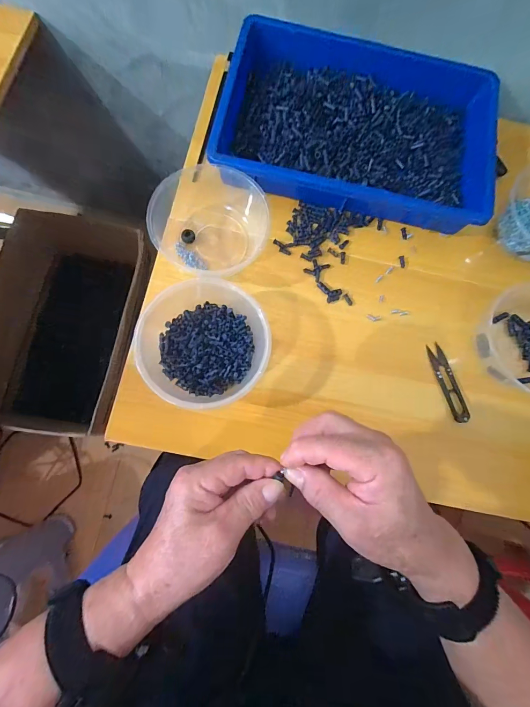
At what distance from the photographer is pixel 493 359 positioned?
0.43 m

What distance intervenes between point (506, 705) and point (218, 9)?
82.4 cm

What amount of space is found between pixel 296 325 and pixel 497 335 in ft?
0.86

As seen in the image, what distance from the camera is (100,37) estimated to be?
53.7 centimetres

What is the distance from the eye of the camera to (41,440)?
832mm

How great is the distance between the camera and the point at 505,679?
0.24 metres

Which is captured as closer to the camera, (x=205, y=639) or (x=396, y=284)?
(x=205, y=639)

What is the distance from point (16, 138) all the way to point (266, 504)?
3.471ft

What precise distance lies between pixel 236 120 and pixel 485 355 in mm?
457

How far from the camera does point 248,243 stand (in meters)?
0.45

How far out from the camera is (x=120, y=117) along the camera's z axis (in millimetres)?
662

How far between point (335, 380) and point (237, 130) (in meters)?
0.37

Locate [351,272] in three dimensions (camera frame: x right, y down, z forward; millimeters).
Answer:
(116, -108, 447)

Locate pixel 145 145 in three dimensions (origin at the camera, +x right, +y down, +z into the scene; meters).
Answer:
(-0.248, -0.432, 0.692)

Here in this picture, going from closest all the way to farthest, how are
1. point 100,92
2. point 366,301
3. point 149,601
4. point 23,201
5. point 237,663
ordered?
point 149,601
point 237,663
point 366,301
point 100,92
point 23,201

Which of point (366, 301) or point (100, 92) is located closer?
point (366, 301)

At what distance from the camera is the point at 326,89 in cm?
46.5

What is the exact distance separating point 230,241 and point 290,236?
0.08 meters

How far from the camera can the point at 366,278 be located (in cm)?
44.6

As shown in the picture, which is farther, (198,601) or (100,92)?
(100,92)

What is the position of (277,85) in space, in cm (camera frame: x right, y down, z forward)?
(1.7, -37.4, 46.4)

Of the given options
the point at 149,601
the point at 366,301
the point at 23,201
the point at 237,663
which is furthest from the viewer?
the point at 23,201

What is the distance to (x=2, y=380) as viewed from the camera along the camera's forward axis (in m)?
0.80
